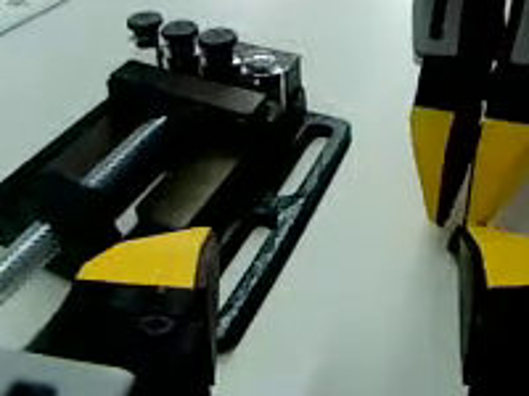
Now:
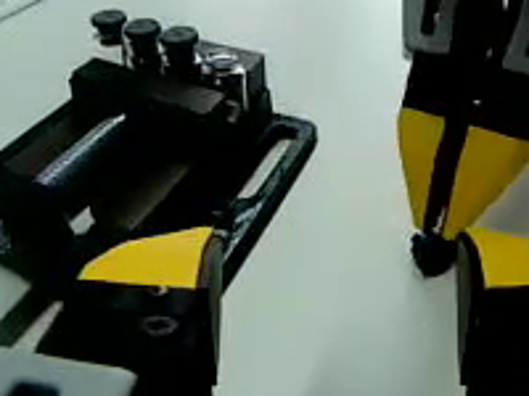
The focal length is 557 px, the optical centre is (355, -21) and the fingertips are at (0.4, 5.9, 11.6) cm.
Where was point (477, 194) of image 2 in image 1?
[493, 187]
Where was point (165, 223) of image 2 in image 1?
[202, 221]
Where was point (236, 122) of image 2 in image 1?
[275, 122]
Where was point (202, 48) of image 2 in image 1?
[240, 50]
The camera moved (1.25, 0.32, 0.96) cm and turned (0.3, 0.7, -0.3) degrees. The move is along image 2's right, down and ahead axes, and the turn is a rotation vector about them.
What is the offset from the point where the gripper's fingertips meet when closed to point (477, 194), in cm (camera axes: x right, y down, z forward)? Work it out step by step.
Same point in image 1: (493, 187)
Lens distortion: too large to triangulate
Depth ~ 18.6 cm
Right of the camera ~ 4.4 cm
Down from the camera ~ 7.7 cm
Offset = (right, down, depth) - fingertips = (4.4, 7.7, 18.6) - (0.4, 5.9, 11.6) = (4.0, 1.8, 7.0) cm
Would the fingertips close on that exact spot? no
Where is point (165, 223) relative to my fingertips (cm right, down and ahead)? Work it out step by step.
Same point in image 1: (202, 221)
Lens distortion: too large to triangulate
Depth ~ 19.3 cm
Right of the camera ~ -7.4 cm
Down from the camera ~ 9.5 cm
Offset = (right, down, depth) - fingertips = (-7.4, 9.5, 19.3) - (0.4, 5.9, 11.6) = (-7.8, 3.6, 7.7) cm
Would the fingertips close on that exact spot? no
